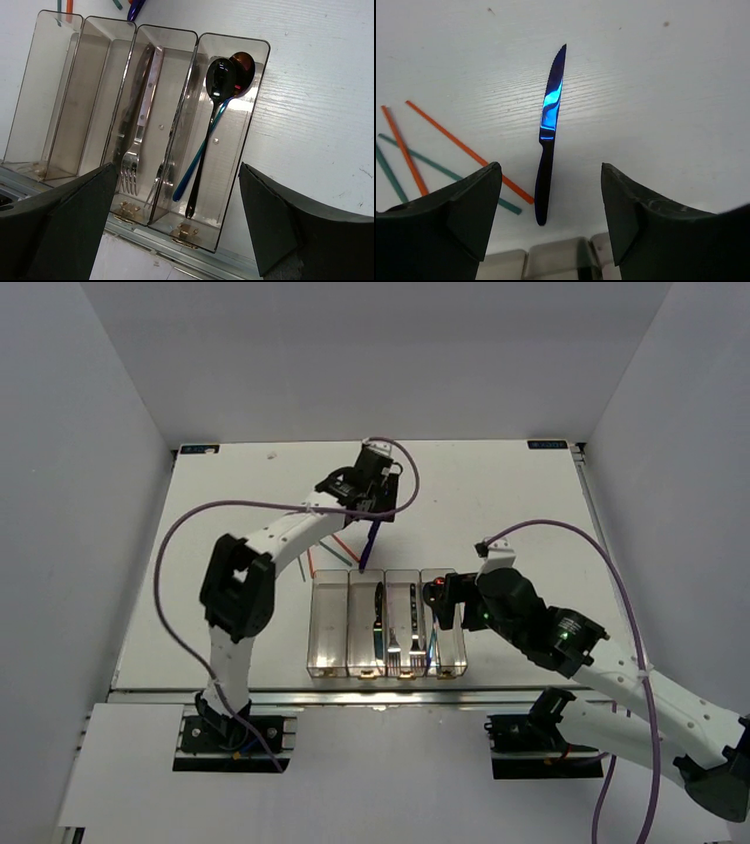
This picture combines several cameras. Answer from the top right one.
What's the approach-axis offset to the dark-blue knife near column 548, row 133 from the fingertips? No need to be exact.
Approx. 0.10 m
